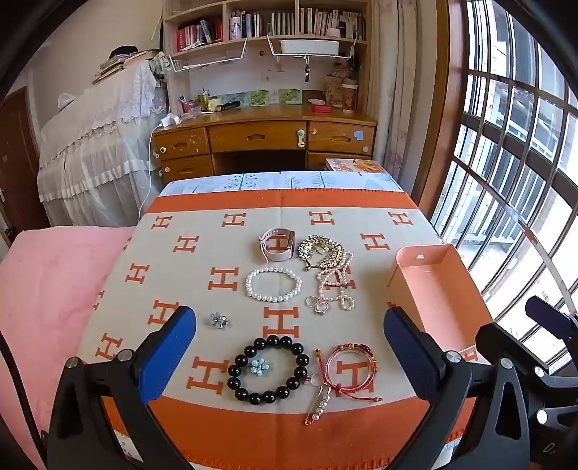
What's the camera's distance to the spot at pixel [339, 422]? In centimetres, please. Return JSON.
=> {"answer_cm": 17.8}
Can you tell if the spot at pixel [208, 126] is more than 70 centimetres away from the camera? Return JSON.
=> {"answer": true}
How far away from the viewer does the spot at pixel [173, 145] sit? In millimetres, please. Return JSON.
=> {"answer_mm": 1001}
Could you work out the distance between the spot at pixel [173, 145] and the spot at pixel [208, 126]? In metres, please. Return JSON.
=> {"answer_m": 0.233}
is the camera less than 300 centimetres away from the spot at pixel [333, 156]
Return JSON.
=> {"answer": true}
